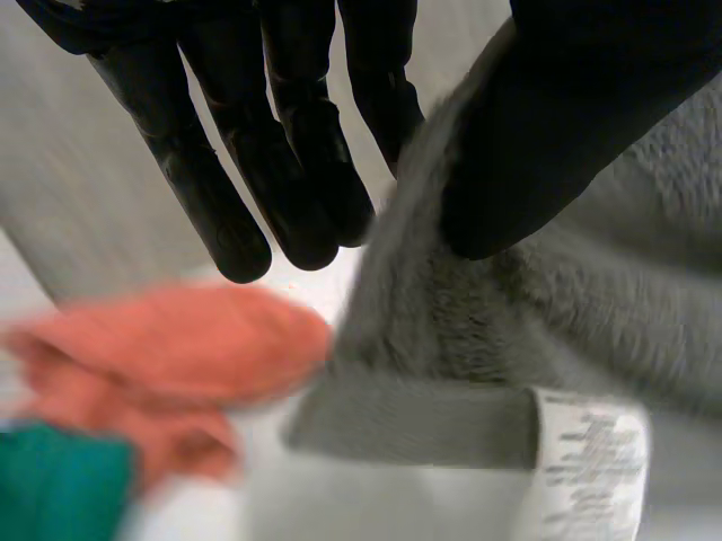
Operator: Point to the green cloth, then give the depth in centimeters.
Robot: (x=56, y=479), 25.7 cm
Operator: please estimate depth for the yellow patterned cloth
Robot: No yellow patterned cloth in view, so I can't say.
